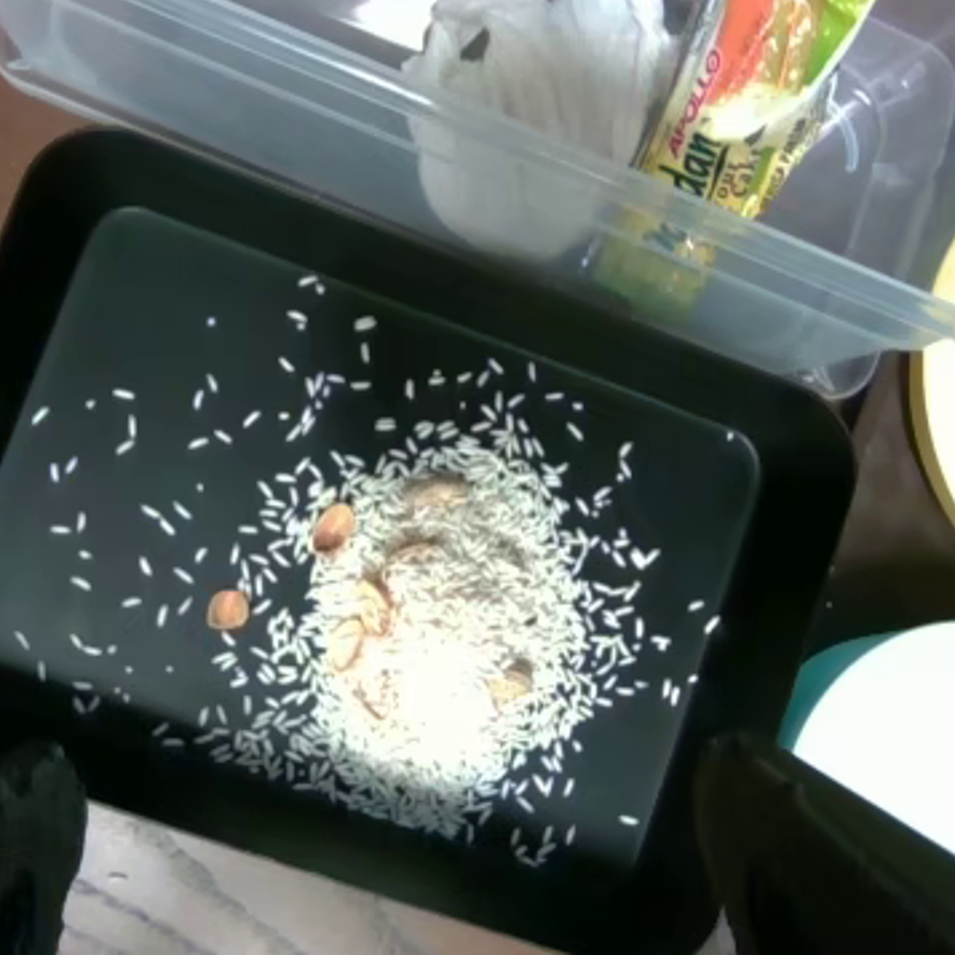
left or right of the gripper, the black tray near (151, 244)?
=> Confirmed: left.
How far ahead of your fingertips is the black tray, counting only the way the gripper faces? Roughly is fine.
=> Roughly 23 centimetres.
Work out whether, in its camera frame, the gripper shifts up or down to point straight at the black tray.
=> It's up.
